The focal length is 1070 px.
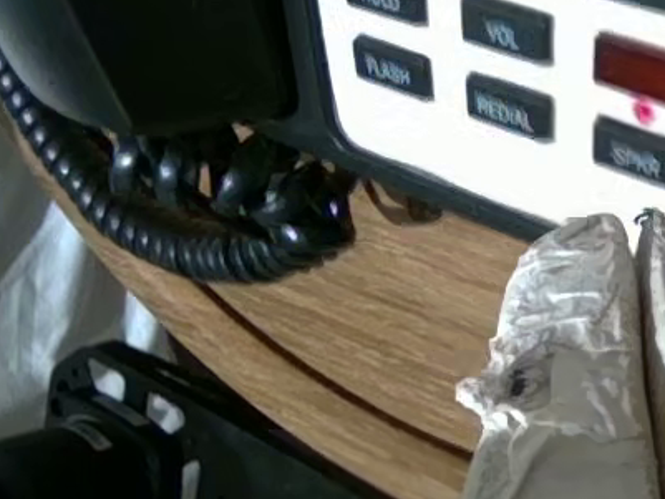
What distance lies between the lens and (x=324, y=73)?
0.179m

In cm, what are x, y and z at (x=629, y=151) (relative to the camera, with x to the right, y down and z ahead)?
(4.1, -1.4, 14.1)

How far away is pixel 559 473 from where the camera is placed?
8.5 cm

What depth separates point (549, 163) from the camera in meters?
0.153

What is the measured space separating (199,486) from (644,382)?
53.4 cm

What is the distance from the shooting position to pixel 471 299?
0.225 meters

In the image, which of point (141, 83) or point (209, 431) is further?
point (209, 431)

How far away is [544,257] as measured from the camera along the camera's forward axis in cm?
11.5

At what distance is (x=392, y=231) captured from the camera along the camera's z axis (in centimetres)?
23.4

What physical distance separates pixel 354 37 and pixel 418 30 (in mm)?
14

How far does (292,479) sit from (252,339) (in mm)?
287

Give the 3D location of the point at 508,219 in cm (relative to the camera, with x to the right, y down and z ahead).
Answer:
(2.9, -0.5, 16.8)

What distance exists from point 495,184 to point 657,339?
7.0 centimetres

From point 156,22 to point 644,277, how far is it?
93 millimetres

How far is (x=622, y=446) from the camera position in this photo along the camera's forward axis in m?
0.086

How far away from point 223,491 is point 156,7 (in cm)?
45.7

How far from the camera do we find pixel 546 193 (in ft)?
0.515

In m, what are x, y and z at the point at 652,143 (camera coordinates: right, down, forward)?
(0.043, -0.014, 0.137)

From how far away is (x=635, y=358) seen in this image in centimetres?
9.6
